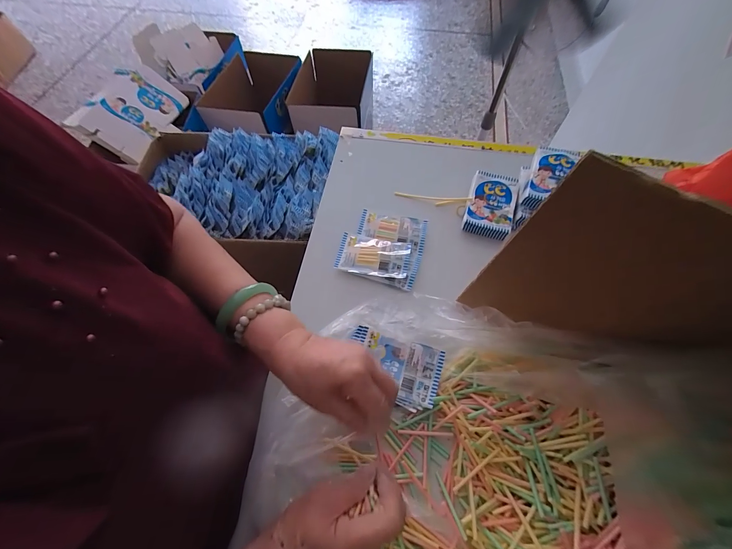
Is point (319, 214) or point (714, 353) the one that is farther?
point (319, 214)

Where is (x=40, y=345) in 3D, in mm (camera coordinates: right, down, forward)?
(-175, 38, 167)

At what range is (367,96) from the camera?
1221mm

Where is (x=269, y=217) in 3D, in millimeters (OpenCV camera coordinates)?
(-192, -113, 614)

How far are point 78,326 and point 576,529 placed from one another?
405mm

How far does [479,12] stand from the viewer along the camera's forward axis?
2028mm

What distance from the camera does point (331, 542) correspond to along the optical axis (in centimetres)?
24.8

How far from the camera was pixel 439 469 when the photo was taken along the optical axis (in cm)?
34.2

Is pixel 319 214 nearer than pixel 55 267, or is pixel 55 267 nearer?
pixel 55 267

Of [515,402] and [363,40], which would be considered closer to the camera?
[515,402]

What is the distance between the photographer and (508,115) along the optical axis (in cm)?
164.0

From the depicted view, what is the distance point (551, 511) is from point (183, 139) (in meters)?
0.921

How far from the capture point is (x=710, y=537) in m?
0.230

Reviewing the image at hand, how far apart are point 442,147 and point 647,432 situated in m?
0.497

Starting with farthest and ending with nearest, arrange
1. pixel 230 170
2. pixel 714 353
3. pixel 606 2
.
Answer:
pixel 606 2 → pixel 230 170 → pixel 714 353

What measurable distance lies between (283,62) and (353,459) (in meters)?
1.215

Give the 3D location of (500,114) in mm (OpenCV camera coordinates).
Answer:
(724, -861, 1670)

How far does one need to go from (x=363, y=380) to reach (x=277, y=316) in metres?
0.111

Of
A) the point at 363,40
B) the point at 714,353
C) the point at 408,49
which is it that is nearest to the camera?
the point at 714,353

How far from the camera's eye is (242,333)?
1.024 feet

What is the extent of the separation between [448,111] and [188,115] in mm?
1248

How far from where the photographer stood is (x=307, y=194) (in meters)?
0.626

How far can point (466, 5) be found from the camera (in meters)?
2.108
